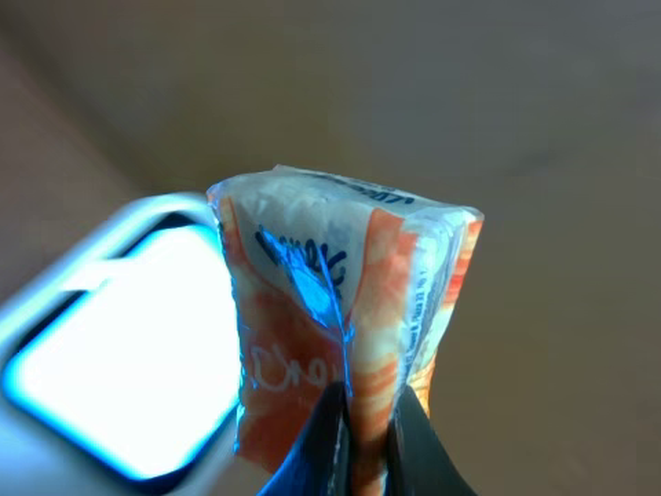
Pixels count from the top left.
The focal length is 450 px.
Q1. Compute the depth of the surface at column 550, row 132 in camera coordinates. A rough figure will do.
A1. 187 mm

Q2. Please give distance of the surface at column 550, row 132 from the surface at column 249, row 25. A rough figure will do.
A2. 149 mm

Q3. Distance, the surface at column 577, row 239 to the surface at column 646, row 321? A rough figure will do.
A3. 59 mm

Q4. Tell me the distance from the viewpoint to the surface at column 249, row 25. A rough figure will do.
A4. 218 mm

